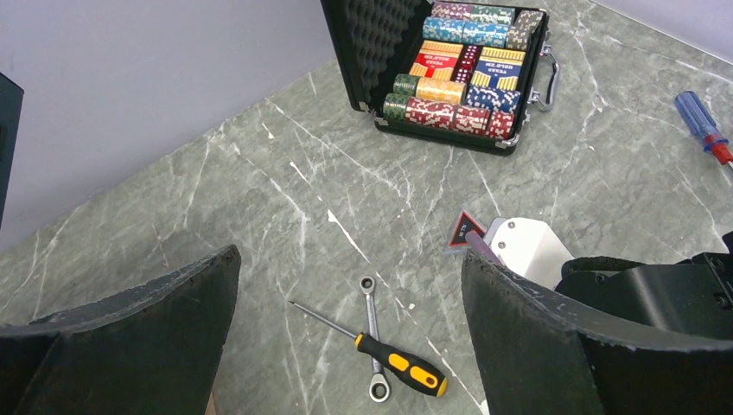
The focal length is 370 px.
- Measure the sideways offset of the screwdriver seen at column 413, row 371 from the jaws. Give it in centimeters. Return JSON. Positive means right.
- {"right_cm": 5.4}
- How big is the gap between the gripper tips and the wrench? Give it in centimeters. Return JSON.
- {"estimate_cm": 30.2}
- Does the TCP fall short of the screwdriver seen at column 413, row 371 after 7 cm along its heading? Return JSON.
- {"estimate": false}
